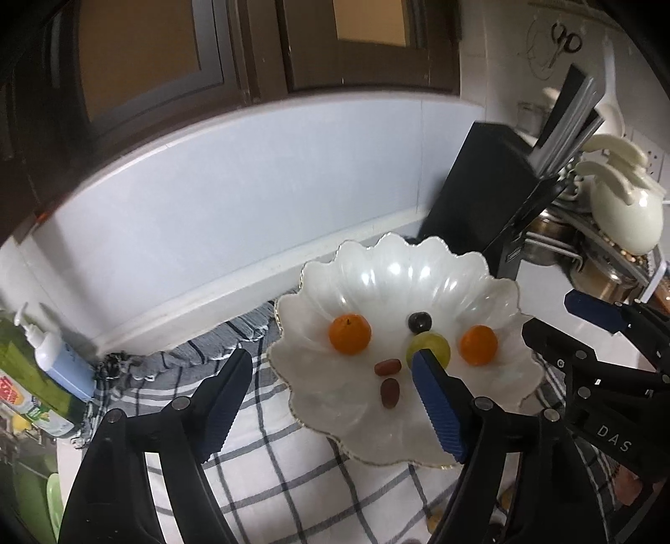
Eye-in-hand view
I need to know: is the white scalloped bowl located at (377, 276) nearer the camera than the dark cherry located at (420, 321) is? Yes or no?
no
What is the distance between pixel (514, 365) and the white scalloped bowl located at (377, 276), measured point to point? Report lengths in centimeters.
About 20.2 centimeters, straight-line.
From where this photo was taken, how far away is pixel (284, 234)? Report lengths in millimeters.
Somewhere near 328 millimeters.
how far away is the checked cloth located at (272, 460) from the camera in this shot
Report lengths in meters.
Looks like 0.205 meters.
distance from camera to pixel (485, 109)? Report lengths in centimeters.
Close to 34.0 centimeters.
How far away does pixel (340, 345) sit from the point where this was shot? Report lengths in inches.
Pixel (340, 345) sits about 10.5 inches away.
